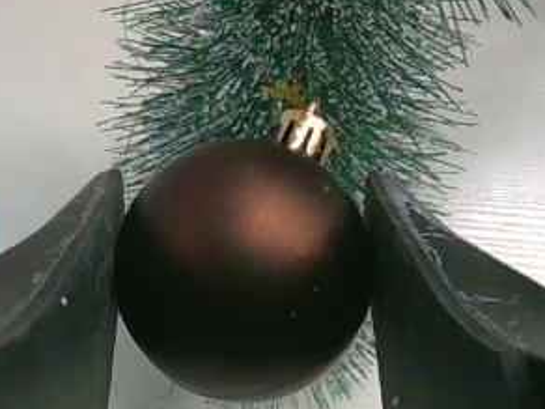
The brown bauble at (243, 284) width, in mm? approx. 45 millimetres
What's the z-distance of the brown bauble at (243, 284) from the camera, in mm? approx. 119 millimetres
